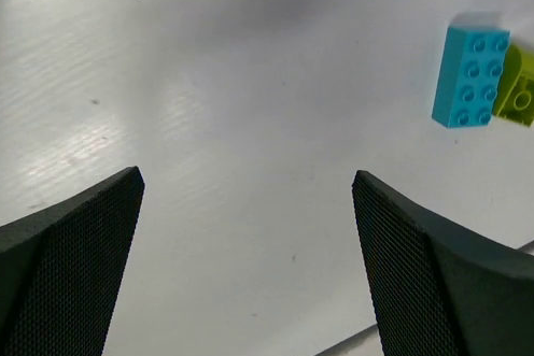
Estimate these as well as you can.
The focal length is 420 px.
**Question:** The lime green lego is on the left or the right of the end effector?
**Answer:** To center on the lime green lego, the arm must translate right.

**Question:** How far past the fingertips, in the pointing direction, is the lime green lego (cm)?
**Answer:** Only counting the approach direction, the lime green lego is forward of the fingertip plane by 11 cm.

